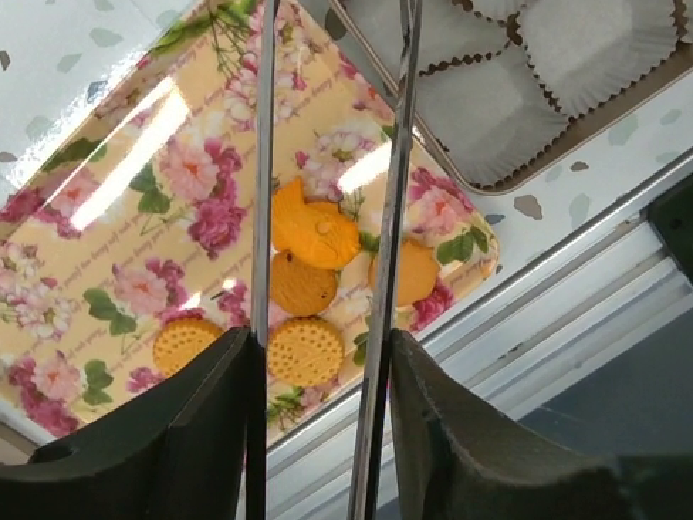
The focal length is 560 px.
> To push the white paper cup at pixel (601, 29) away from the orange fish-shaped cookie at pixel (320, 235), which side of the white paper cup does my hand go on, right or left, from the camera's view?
left
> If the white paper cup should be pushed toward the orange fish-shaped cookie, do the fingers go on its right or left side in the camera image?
right
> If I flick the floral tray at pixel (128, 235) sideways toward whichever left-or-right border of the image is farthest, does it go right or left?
right
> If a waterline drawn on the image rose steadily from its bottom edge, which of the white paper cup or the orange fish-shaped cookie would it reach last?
the white paper cup
